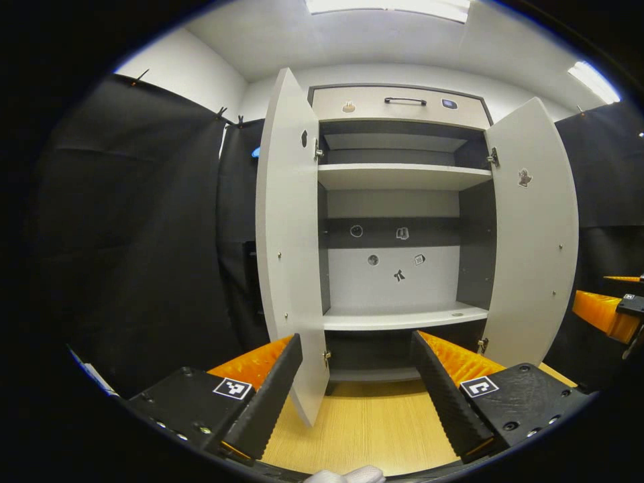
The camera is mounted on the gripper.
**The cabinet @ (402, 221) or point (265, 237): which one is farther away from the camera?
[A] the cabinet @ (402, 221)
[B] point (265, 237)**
A

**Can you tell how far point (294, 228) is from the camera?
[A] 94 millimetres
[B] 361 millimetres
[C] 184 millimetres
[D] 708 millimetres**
B

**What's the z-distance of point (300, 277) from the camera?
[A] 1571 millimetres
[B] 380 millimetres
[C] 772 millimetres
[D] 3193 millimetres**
B

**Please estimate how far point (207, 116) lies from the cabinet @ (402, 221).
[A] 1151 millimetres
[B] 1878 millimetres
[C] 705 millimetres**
A

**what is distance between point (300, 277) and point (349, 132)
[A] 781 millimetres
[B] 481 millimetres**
B

